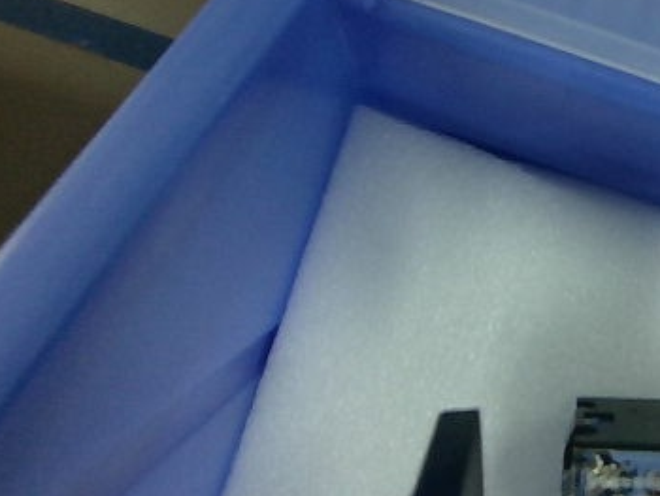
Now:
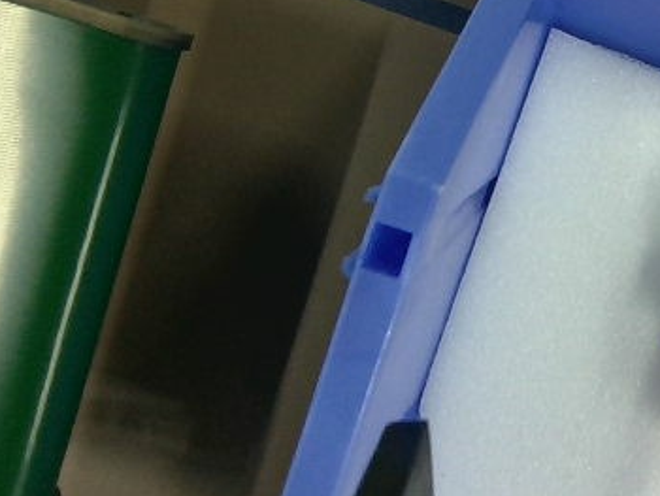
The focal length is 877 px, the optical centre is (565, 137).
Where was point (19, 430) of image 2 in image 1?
out of view
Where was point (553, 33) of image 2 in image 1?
[359, 111]
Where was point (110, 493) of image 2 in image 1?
out of view
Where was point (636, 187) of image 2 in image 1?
[487, 343]
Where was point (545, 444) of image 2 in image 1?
out of view
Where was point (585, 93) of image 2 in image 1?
[408, 202]
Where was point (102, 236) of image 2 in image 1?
out of view
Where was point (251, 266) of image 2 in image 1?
out of view
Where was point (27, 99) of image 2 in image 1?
out of view
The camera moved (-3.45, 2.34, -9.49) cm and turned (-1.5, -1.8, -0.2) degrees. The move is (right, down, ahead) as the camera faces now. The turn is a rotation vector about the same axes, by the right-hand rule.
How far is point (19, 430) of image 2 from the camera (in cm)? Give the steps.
Match in image 1: out of view, so can't triangulate
Depth ≈ 26.0 cm
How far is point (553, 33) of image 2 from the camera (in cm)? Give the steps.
Match in image 1: (359, 111)
Lens distortion: small
Corrected for the turn = (359, 111) rotated by (1.5, 1.8, 0.2) degrees = (388, 88)
Shift in x = 388 - 553 = -165 px
Pixels from centre = 388 - 565 = -177 px
Depth = (focal length × move right - pixels from centre × move ahead) / shift = (877 × (-3.45) - (-177) × (-9.49)) / (-165) = (-3025.65 - 1679.73) / (-165) = -4705.38 / (-165) = 28.5 cm
